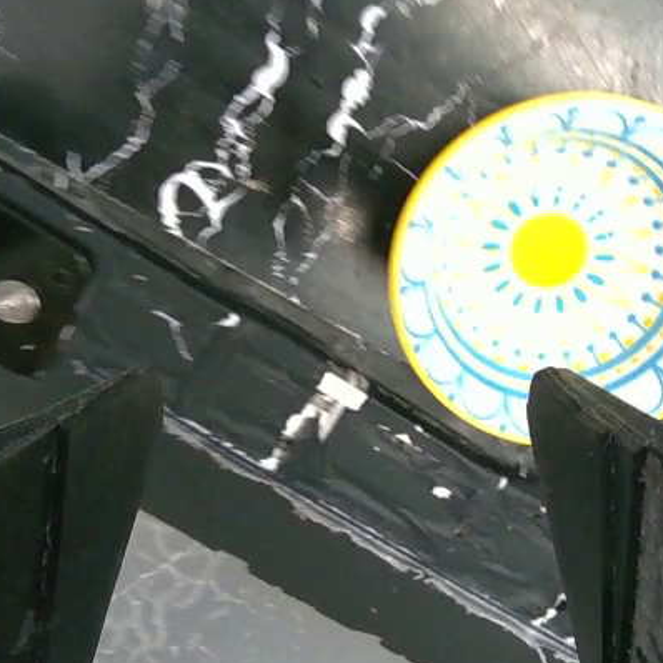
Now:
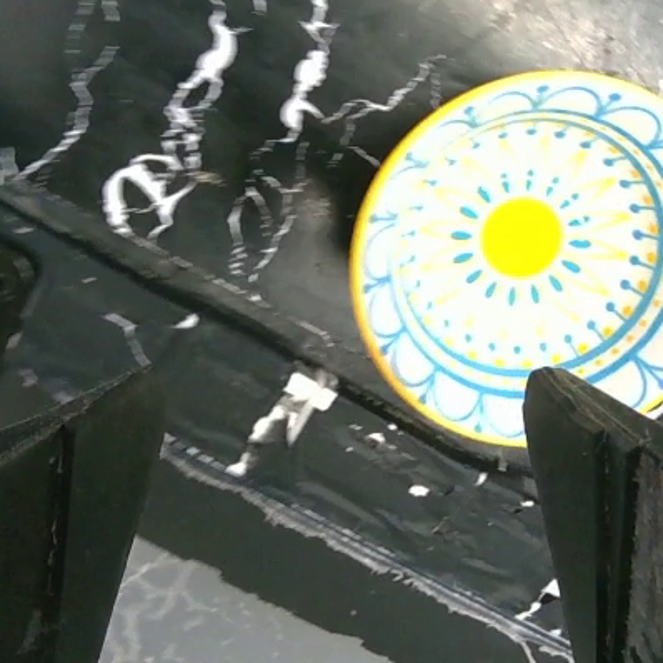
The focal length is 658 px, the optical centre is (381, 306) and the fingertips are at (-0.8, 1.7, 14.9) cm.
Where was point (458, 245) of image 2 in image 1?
[489, 255]
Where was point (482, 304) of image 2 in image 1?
[509, 311]
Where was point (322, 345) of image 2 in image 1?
[355, 348]
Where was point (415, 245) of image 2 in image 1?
[448, 254]
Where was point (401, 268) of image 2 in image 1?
[435, 274]
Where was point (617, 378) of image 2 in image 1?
[636, 386]
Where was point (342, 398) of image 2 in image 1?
[372, 400]
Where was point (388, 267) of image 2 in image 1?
[423, 272]
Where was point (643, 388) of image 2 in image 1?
[661, 396]
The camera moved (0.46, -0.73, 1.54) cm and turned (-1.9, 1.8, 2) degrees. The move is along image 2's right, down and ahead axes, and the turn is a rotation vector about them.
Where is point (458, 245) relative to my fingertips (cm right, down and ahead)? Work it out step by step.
Match in image 1: (489, 255)
Lens distortion: small
With the camera's turn undone = (489, 255) rotated by (1.9, -1.8, -2) degrees = (466, 230)
Disparity in y = 230 - 245 = -15 px
Pixels from centre = 230 - 306 = -76 px
Depth = (focal length · move down - pixels from centre · move ahead) / disparity = (658 · (-0.73) - (-76) · 1.54) / (-15) = (-480.34 - (-117.04)) / (-15) = -363.3 / (-15) = 24.2 cm
Right of the camera = (x - centre x) · depth / focal length = (458 - 381) · 24.2 / 658 = 2.8 cm
Down from the camera = (y - centre y) · depth / focal length = (245 - 306) · 24.2 / 658 = -2.2 cm
Offset = (right, down, depth) - fingertips = (2.8, -2.2, 24.2) - (-0.8, 1.7, 14.9) = (3.6, -3.9, 9.3) cm
Between the fingers? no
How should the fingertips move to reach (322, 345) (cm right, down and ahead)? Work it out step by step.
Match in image 1: (355, 348)
Lens distortion: small
With the camera's turn undone = (355, 348) rotated by (1.9, -1.8, -2) degrees = (335, 327)
Disparity in y = 327 - 345 = -18 px
Pixels from centre = 327 - 306 = 21 px
Depth = (focal length · move down - pixels from centre · move ahead) / disparity = (658 · (-0.73) - 21 · 1.54) / (-18) = (-480.34 - 32.34) / (-18) = -512.68 / (-18) = 28.5 cm
Right of the camera = (x - centre x) · depth / focal length = (322 - 381) · 28.5 / 658 = -2.6 cm
Down from the camera = (y - centre y) · depth / focal length = (345 - 306) · 28.5 / 658 = 1.7 cm
Offset = (right, down, depth) - fingertips = (-2.6, 1.7, 28.5) - (-0.8, 1.7, 14.9) = (-1.8, 0.0, 13.6) cm
Between the fingers? no
